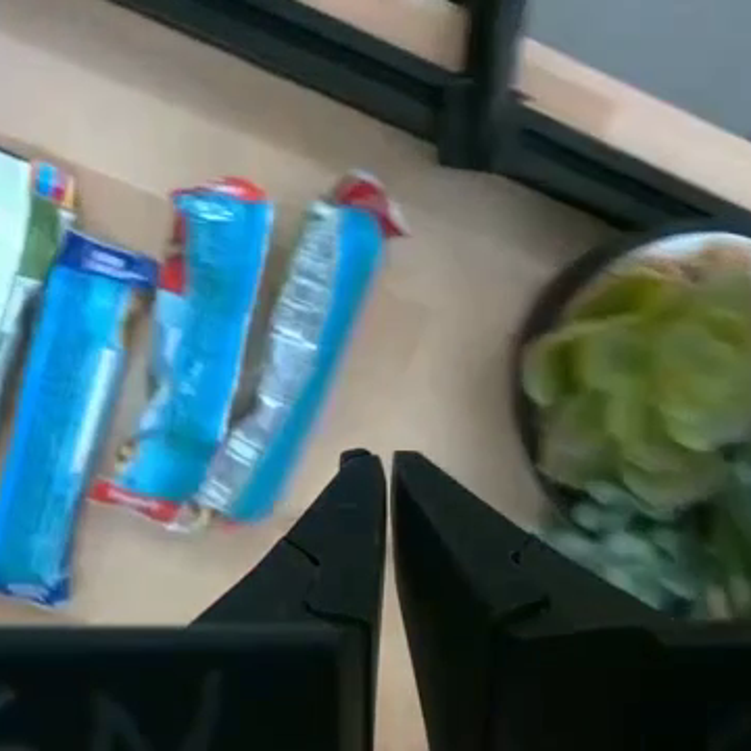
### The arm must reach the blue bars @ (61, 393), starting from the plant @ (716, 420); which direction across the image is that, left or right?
Left

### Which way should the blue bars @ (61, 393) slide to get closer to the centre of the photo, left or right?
Right

